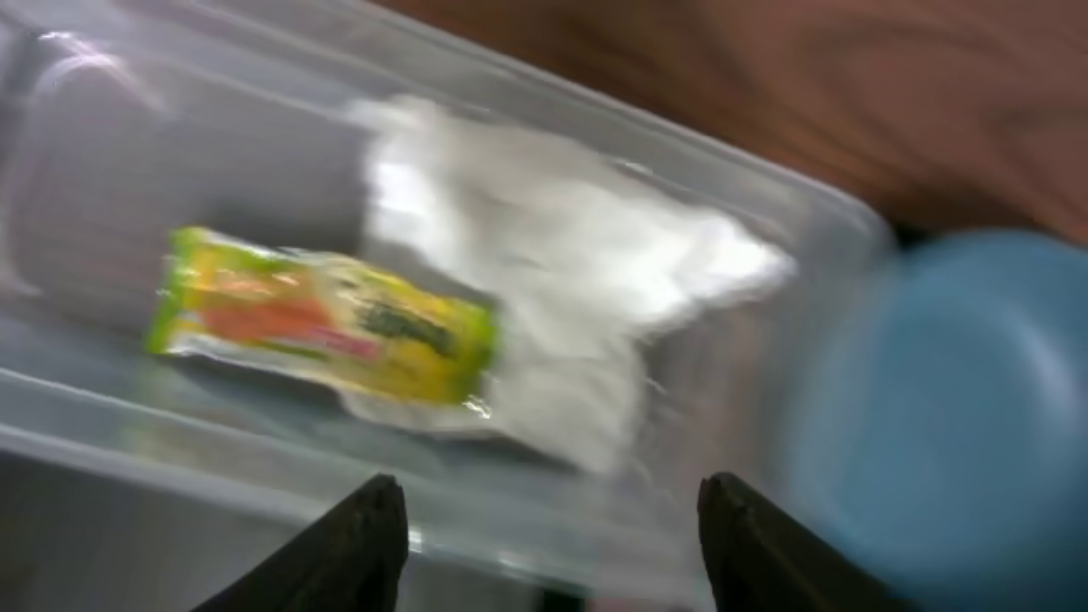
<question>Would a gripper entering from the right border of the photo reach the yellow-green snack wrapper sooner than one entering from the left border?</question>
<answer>No</answer>
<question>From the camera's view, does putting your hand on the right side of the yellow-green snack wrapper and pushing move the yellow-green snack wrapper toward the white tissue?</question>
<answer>No</answer>
